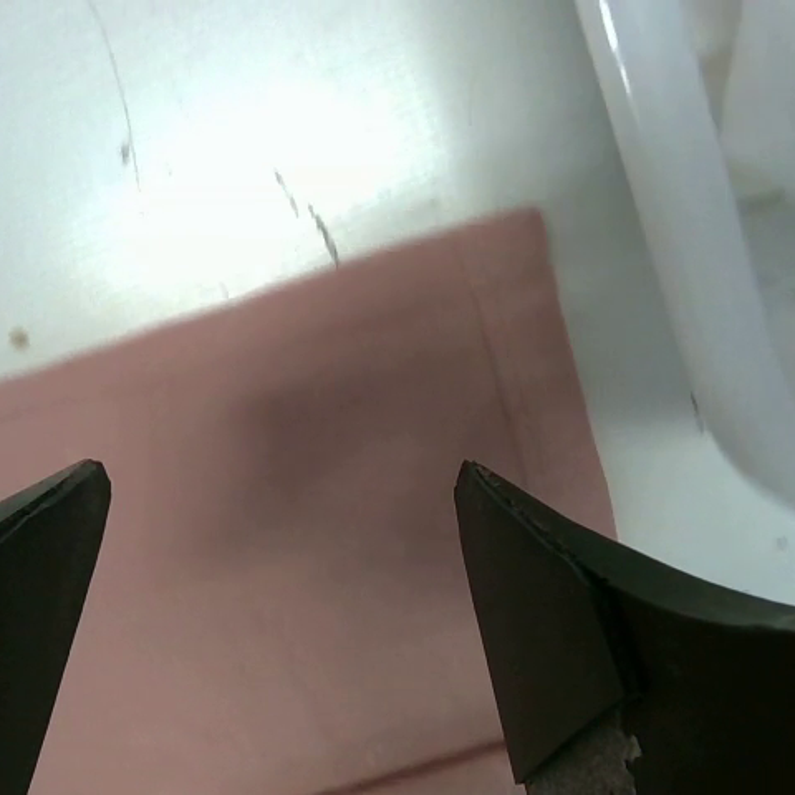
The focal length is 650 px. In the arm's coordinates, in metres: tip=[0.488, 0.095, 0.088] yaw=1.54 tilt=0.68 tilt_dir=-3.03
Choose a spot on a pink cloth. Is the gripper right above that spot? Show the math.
Pink cloth: pixel (277, 641)
Going straight down, the gripper lands at: (315, 410)
Offset right in the picture ≈ -0.013 m
Offset up in the picture ≈ -0.089 m
Picture right, in the arm's axes = (cos(yaw), sin(yaw)) = (cos(1.54), sin(1.54)) = (0.031, 1.000)
Picture up, in the arm's axes = (-sin(yaw), cos(yaw)) = (-1.000, 0.031)
Move = offset right × picture right + offset up × picture up = -0.013 × (0.031, 1.000) + (-0.089) × (-1.000, 0.031) = (0.089, -0.016) m
New position = tip + move = (0.488, 0.095) + (0.089, -0.016) = (0.577, 0.079) m
Length of the move = √(0.089² + (-0.016)²) = 0.090 m
Lined up (within 0.02 m)? 0.090 ≥ 0.02, so no
